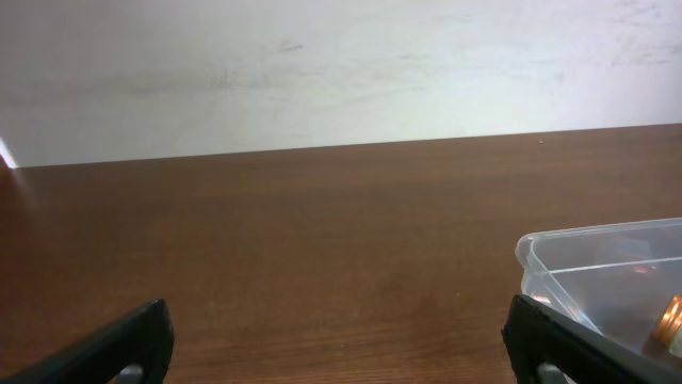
Q: I need the actual distance from the spot at (559, 360) to the spot at (487, 337), not the on-screen one. [inches] No need to be exact. Say it as you would aloud.
A: nine inches
Q: is the camera less than 5 inches away from the spot at (487, 337)
A: no
Q: Which lies at the greater depth: the spot at (559, 360) or the spot at (370, 357)?
A: the spot at (370, 357)
Q: Camera-to-spot at (17, 310) range, in inches? No need to be exact. Say it as you would aloud.
A: thirteen inches
